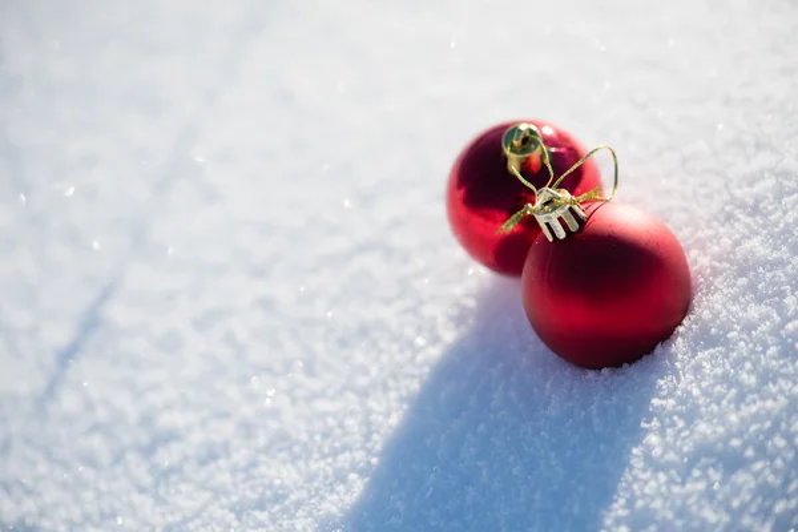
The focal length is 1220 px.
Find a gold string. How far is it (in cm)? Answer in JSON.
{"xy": [559, 181], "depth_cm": 45.3}
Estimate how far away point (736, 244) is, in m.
0.48
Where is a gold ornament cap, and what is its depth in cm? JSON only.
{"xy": [523, 148], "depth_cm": 46.8}
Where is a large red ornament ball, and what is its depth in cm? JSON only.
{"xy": [607, 287], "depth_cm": 44.0}
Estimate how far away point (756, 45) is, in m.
0.57
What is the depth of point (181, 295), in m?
0.57
